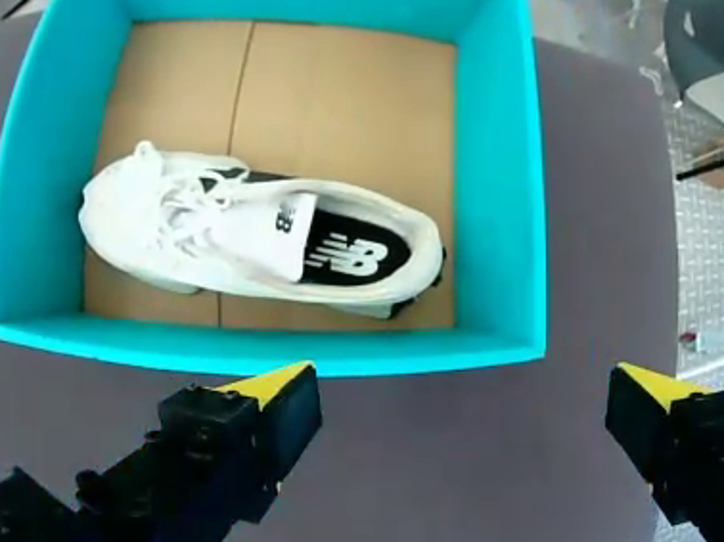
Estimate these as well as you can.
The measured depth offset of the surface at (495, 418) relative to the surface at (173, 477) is 12 in.
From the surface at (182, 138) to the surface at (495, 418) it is 15 in.
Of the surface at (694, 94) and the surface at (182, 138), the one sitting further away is the surface at (694, 94).
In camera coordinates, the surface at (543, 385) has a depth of 15 in.
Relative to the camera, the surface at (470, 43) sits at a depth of 13 in.
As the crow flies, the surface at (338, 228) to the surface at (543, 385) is 10 in.
